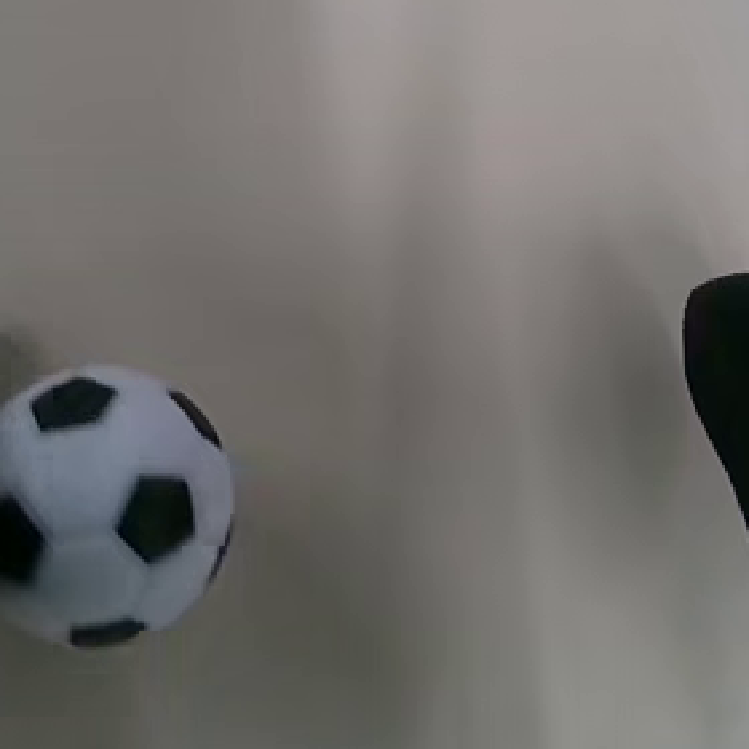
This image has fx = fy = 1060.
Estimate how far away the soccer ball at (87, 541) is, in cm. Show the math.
Actual span ≈ 2.3 cm
Endpoints: (62, 643), (130, 371)
Apparent span = sqrt((130 - 62)^2 + (643 - 371)^2) = 280 px
Distance = focal length * actual span / apparent span = 1060 * 2.3 / 280 = 8.7 cm
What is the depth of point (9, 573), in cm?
8.4
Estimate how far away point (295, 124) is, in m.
0.117
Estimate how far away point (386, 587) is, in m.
0.104
